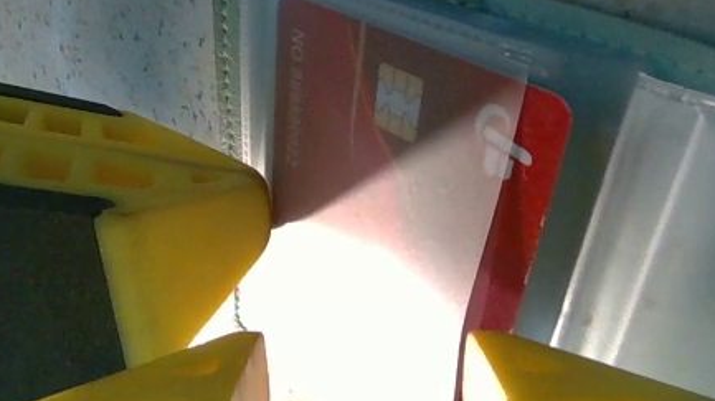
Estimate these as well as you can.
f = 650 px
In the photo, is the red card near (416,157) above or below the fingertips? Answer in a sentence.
The red card near (416,157) appears above the fingertips in the photo.
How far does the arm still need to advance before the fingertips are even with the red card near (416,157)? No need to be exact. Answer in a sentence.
Ignoring sideways offset, the red card near (416,157) is ahead of the fingertips along the gripper's pointing direction by 2 centimetres.
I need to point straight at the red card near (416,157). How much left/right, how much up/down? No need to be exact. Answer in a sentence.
Aligning the claw with the red card near (416,157) in the gripper's frame takes 1 centimetre right and 2 centimetres up.
